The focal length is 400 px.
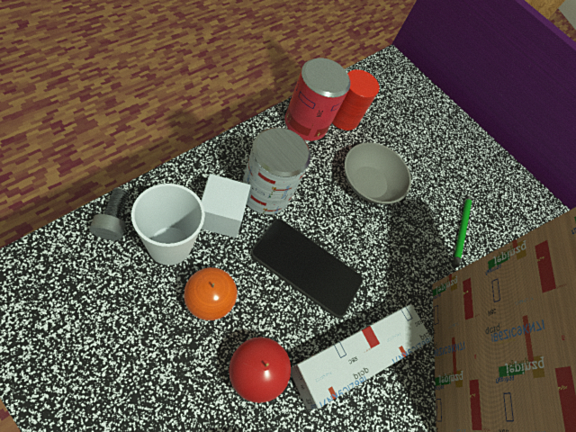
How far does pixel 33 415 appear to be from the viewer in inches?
15.99

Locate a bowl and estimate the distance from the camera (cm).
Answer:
[377,174], 65.2 cm

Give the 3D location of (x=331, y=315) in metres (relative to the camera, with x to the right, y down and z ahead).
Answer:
(0.058, 0.131, 0.530)

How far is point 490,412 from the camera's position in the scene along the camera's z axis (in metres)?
0.42

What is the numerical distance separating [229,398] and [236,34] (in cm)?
170.8

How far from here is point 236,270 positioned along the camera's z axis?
0.53m

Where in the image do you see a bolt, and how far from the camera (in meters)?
(112, 216), 0.479 meters

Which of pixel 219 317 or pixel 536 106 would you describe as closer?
pixel 219 317

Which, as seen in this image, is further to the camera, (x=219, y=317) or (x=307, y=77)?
(x=307, y=77)

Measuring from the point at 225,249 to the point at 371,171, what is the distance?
0.899ft

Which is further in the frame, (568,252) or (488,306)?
(488,306)

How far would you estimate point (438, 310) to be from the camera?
1.823 ft

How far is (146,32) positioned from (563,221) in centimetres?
174.0

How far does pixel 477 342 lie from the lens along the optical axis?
46.3 cm

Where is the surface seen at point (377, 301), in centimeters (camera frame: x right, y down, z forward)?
(12.4, 11.8, 55.5)

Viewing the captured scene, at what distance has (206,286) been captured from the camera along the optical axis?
450 mm

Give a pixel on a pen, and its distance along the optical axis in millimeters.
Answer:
(462, 233), 632 millimeters

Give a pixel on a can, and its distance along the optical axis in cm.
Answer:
[317, 98], 56.6 cm

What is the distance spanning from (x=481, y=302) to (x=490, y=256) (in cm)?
5.6

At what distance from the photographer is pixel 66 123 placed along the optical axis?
55.34 inches

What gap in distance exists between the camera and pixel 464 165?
716 mm
